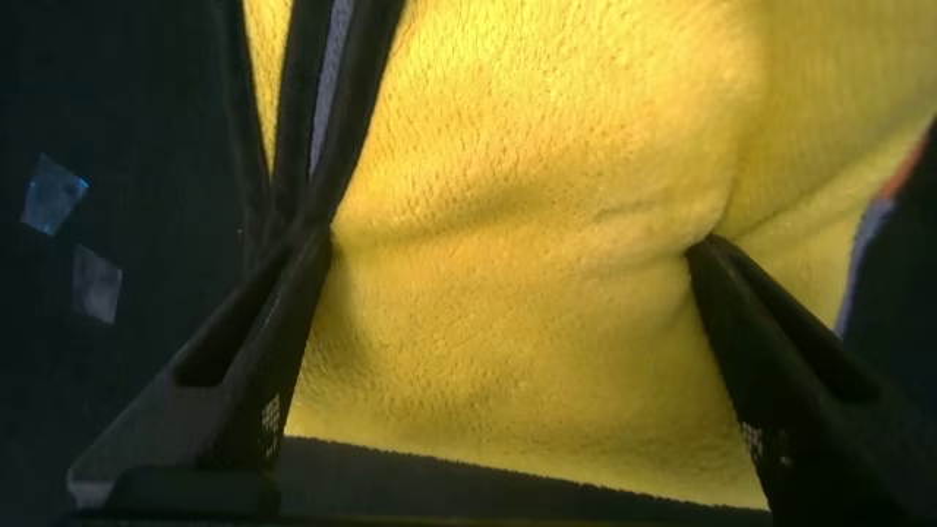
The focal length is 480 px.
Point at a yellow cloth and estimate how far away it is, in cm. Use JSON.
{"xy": [603, 129], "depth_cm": 10.3}
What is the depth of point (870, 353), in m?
0.154
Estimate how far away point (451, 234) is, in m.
0.118
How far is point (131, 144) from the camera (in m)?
0.170
